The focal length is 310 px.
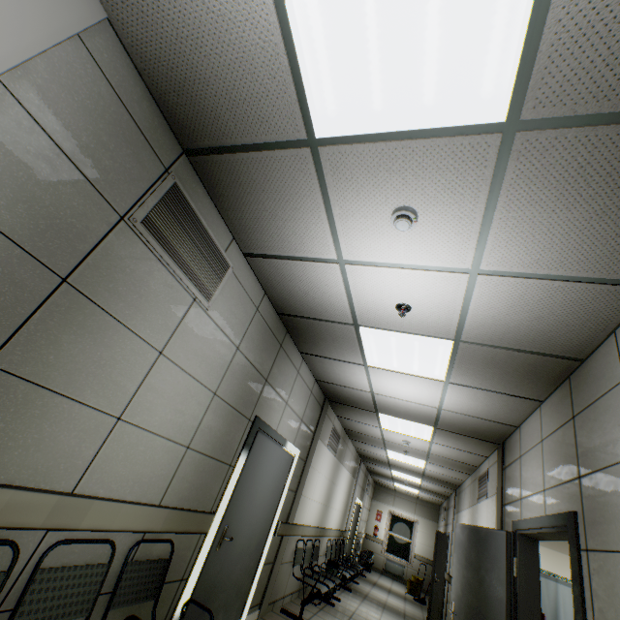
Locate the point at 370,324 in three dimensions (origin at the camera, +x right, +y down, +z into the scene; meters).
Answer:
(0.64, 0.15, 3.26)

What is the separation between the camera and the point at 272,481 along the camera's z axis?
4277 millimetres

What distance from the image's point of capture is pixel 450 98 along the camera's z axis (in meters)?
1.42

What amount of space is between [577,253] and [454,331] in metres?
1.20

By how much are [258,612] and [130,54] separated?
20.7 ft

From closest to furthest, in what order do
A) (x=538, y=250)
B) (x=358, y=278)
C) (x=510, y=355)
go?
(x=538, y=250) → (x=358, y=278) → (x=510, y=355)

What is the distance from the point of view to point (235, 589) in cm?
372

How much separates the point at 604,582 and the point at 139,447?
3.19 m

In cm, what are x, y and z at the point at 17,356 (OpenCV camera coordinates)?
(-139, 22, 148)

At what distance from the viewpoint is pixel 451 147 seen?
1.60 meters

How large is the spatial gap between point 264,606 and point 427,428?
3687mm

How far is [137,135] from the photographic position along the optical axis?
1.88m

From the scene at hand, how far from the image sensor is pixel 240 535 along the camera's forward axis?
144 inches

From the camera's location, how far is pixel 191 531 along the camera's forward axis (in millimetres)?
2756

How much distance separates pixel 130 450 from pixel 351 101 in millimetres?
2544

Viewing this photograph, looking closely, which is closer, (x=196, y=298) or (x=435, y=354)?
(x=196, y=298)

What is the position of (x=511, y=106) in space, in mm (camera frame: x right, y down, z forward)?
(899, -912, 1387)

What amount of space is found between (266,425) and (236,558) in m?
1.52

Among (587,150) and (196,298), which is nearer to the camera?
(587,150)

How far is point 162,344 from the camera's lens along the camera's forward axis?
2.25 meters

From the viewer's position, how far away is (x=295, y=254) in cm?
271

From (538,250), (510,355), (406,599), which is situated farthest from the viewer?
(406,599)
